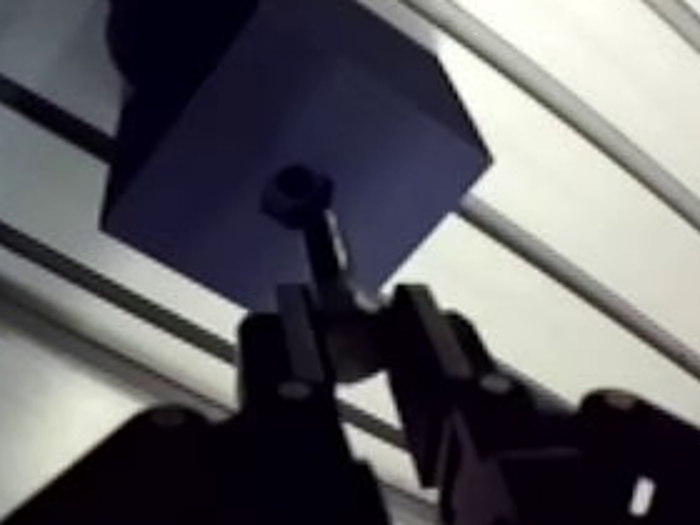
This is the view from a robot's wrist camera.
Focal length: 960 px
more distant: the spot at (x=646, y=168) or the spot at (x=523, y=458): the spot at (x=646, y=168)
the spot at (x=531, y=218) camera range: 13.6 inches
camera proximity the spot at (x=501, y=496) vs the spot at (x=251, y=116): the spot at (x=501, y=496)
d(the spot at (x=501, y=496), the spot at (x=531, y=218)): 9.4 inches
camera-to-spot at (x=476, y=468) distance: 5.0 inches
